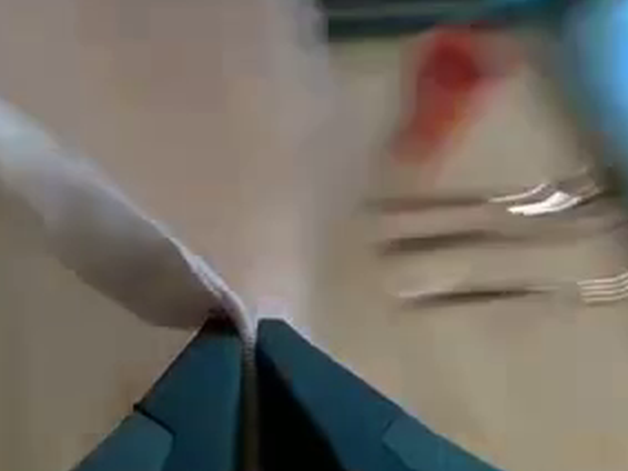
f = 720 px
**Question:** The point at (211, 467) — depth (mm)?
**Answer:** Approx. 63 millimetres

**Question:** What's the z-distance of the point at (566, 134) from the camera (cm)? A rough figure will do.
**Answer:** Approx. 79 centimetres

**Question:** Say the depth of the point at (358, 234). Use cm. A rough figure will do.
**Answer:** Approx. 67 centimetres

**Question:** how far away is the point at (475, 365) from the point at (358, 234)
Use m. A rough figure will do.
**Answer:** Approx. 0.15 metres

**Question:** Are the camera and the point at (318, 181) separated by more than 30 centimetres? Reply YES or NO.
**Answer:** YES

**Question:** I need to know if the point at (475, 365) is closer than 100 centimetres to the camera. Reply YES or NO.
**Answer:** YES

